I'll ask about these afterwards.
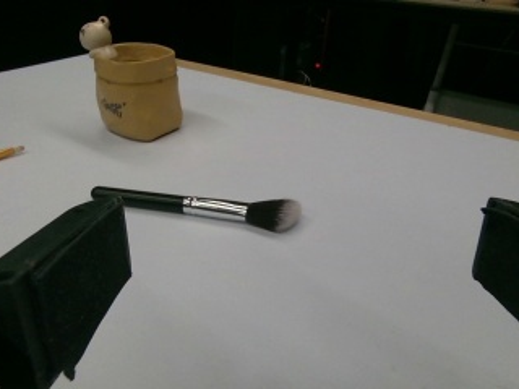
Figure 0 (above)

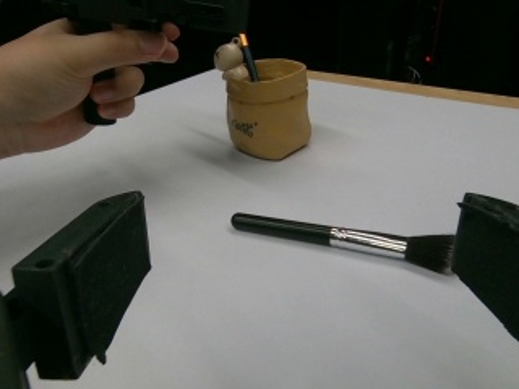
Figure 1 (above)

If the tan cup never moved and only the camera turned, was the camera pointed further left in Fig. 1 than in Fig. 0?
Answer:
yes
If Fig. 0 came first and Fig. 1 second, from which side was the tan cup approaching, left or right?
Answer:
left
